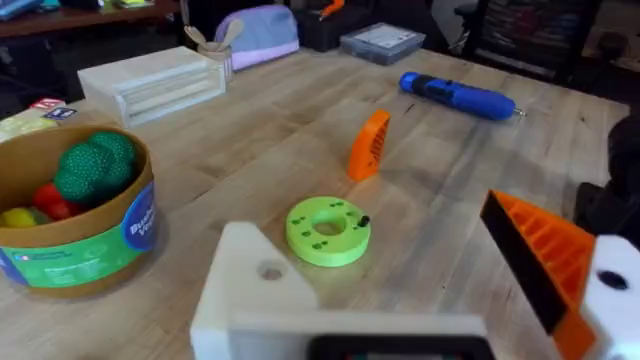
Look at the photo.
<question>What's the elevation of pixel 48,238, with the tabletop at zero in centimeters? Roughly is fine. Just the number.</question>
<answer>9</answer>
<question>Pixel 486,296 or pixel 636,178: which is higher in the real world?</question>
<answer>pixel 636,178</answer>
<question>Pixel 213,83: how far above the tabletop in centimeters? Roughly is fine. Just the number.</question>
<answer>2</answer>
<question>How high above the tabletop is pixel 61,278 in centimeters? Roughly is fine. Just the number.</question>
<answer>4</answer>
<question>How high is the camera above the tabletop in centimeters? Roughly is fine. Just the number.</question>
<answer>29</answer>
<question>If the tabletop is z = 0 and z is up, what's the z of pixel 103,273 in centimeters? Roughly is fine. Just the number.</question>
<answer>3</answer>
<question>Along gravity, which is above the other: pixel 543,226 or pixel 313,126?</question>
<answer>pixel 543,226</answer>
